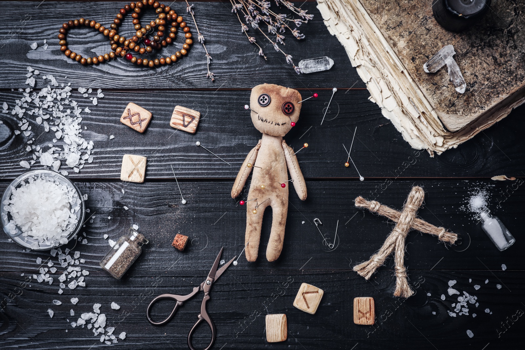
Give me the range from the camera to the small glass bottle near (123, 253). Round it.
About 0.34 m

Distance of the small glass bottle near (123, 253) relative to the straight pin near (178, 186)? Round it.
About 0.08 m

How far away from the viewer does the straight pin near (178, 186) sit? Round it.
About 0.36 m

Range to point (331, 228)? Round it.
About 0.35 m

How far does point (53, 199) lie from the point of view of this shot? Round it.
About 0.33 m

